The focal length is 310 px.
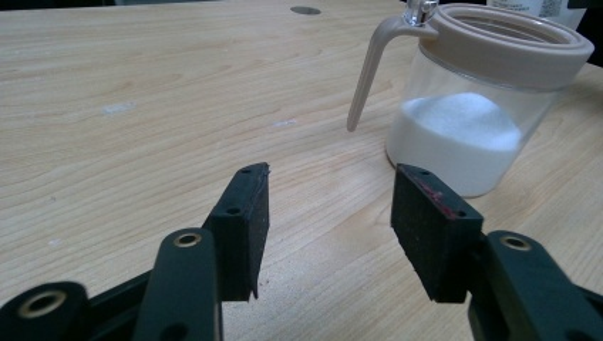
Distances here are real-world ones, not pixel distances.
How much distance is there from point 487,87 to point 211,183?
15.5cm

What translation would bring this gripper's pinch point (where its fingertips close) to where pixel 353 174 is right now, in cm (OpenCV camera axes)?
(2.4, -0.5, 8.9)

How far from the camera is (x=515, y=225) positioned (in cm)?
18.2

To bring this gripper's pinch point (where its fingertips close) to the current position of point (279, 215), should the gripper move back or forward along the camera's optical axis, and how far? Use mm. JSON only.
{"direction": "forward", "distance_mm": 57}

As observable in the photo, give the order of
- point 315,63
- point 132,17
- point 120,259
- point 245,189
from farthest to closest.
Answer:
point 132,17, point 315,63, point 120,259, point 245,189

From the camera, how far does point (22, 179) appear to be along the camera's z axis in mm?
170

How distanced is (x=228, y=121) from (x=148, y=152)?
0.061 m

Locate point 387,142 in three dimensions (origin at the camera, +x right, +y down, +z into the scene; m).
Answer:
(0.060, -0.020, 0.217)

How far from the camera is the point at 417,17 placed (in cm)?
15.4

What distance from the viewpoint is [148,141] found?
0.206 meters

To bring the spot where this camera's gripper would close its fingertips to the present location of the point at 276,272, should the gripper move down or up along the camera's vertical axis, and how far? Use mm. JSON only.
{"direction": "down", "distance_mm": 40}

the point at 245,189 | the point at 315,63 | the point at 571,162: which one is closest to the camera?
the point at 245,189

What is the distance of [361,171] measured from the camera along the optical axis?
0.205m

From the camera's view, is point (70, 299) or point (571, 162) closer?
point (70, 299)

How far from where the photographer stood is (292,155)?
0.211m

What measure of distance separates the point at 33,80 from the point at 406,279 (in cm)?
31.4

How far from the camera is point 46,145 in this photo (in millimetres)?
193

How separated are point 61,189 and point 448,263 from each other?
192 mm

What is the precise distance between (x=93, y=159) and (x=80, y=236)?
60 mm

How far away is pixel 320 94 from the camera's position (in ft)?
0.922

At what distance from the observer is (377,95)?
29.1 centimetres

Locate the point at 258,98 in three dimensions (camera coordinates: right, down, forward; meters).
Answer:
(-0.037, -0.062, 0.263)

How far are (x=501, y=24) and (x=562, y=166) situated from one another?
12.6 centimetres

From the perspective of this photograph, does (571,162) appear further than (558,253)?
Yes

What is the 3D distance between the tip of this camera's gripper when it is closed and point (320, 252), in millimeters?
53

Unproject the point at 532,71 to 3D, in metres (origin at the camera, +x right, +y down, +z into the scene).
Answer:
(0.104, -0.045, 0.138)

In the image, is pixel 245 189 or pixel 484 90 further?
pixel 484 90
